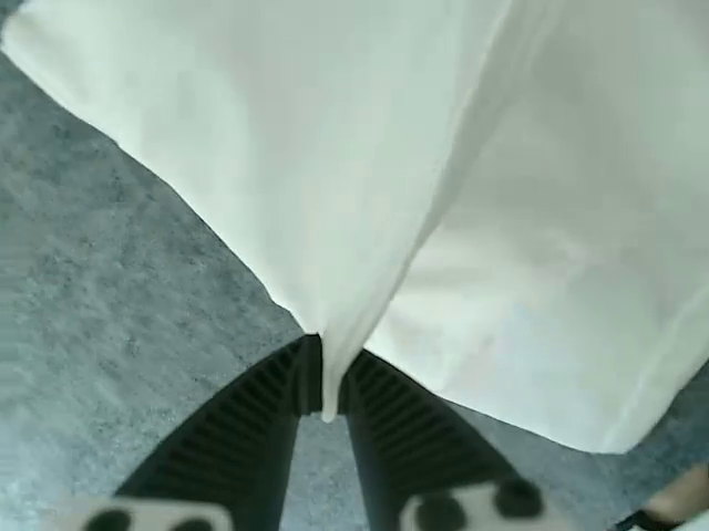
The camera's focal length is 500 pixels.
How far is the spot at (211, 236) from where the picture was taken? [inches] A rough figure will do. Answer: 7 in
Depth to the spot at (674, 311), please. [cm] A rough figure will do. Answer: 18 cm
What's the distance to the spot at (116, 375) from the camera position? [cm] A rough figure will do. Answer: 21 cm
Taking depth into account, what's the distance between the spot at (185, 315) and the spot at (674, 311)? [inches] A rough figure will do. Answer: 7 in
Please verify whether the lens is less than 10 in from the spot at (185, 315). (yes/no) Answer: yes
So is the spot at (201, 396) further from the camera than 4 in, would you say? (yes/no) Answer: yes
